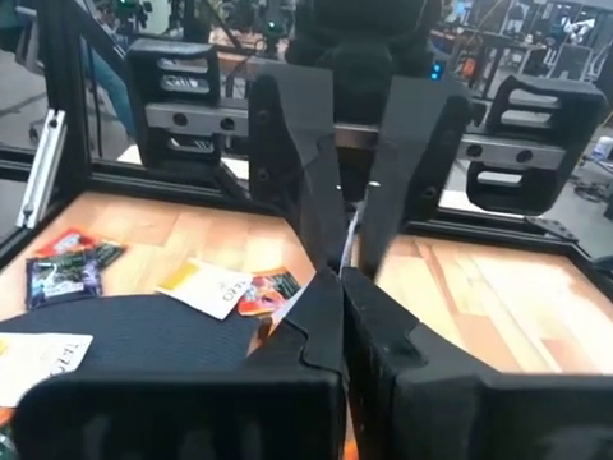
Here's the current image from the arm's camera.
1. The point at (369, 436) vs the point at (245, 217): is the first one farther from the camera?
no
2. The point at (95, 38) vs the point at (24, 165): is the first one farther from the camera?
no
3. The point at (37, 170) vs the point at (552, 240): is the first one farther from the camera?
no
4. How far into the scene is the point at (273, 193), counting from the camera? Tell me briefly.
Somewhere near 17.2 cm.
